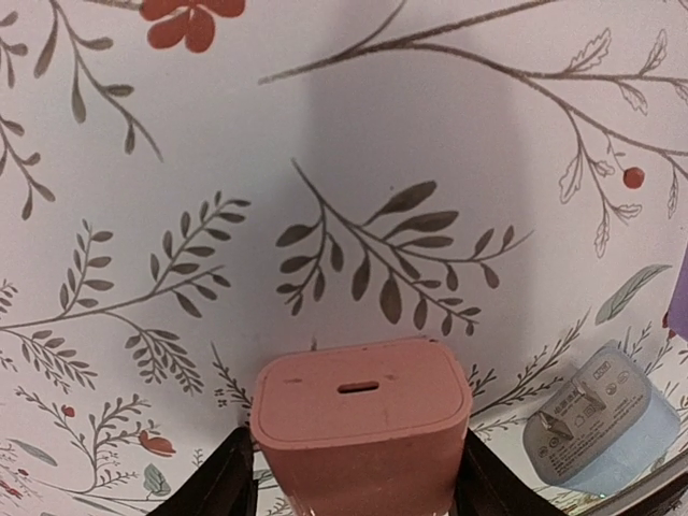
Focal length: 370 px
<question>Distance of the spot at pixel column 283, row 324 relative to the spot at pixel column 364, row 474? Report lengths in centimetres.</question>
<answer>roughly 3.6 centimetres</answer>
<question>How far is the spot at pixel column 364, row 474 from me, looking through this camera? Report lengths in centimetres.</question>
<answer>roughly 6.5 centimetres</answer>
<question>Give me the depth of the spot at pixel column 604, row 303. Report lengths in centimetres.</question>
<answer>roughly 8.3 centimetres</answer>
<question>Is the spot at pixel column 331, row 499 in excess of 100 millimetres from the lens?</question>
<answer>no</answer>
